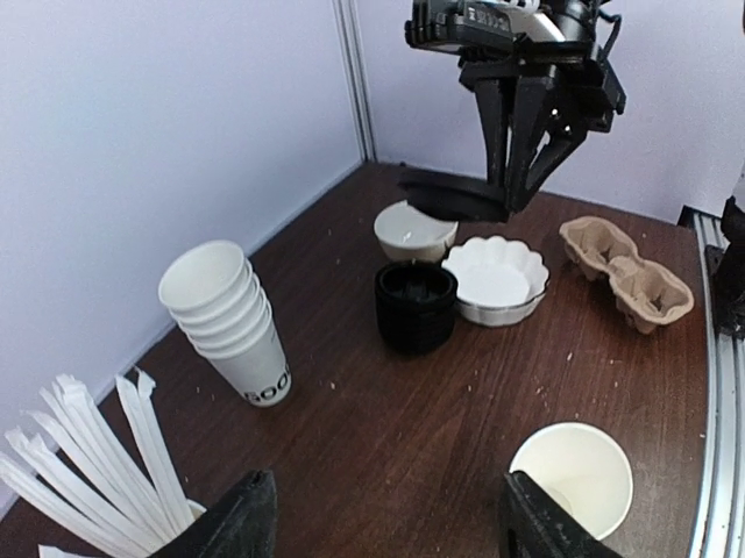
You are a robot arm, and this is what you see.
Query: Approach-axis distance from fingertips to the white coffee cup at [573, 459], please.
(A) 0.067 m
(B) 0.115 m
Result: B
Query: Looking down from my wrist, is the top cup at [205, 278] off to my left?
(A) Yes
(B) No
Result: A
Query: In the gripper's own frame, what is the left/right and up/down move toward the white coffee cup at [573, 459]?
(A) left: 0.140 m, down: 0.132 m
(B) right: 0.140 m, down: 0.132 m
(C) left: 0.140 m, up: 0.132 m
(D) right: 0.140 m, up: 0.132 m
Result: B
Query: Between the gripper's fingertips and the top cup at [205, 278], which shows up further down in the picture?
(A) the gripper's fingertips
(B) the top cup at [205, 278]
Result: A
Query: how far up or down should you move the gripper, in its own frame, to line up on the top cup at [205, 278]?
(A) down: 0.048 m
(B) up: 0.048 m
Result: A
